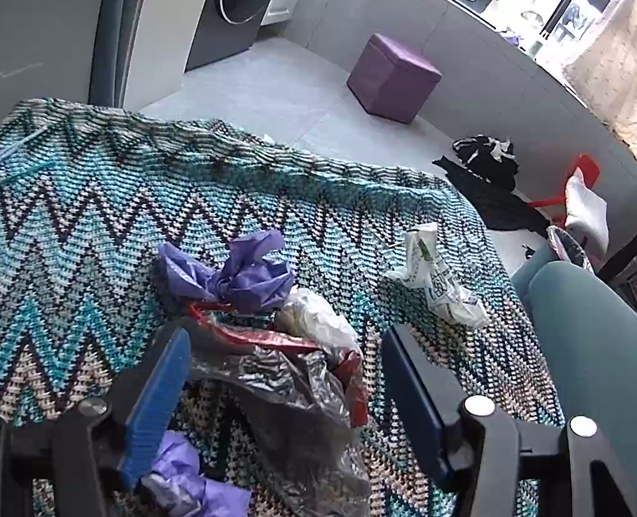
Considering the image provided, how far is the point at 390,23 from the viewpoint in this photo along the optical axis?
5.873 feet

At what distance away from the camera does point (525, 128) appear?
6.143ft

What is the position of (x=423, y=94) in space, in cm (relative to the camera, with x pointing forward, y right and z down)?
(174.9, 54.2, -81.5)

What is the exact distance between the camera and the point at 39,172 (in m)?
0.247

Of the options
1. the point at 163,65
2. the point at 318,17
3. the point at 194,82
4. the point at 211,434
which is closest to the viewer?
the point at 211,434

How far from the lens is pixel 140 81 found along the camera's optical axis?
0.988 metres

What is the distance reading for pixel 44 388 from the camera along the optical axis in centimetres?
17.1

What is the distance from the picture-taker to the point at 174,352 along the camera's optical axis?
9.9cm

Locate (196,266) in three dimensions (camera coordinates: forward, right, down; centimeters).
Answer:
(25.1, -8.2, 0.6)

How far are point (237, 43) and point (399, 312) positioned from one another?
1.637m

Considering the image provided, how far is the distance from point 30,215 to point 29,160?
62mm

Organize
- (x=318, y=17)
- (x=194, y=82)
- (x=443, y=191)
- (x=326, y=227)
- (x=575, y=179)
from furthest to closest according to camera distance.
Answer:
(x=318, y=17) → (x=575, y=179) → (x=194, y=82) → (x=443, y=191) → (x=326, y=227)

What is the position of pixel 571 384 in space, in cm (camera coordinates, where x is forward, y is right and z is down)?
(64.1, 53.4, 27.2)

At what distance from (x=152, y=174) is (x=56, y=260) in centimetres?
12.0

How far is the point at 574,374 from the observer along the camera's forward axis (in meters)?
0.653

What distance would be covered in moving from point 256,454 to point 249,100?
1.404 m

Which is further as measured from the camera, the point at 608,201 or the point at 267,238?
the point at 608,201

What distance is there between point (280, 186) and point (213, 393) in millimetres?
211

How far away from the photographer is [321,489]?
0.213 metres

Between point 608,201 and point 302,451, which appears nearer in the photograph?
point 302,451

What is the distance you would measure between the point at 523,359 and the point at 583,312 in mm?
547

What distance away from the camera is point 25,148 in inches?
9.88

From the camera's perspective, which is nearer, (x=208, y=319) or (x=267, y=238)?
(x=208, y=319)
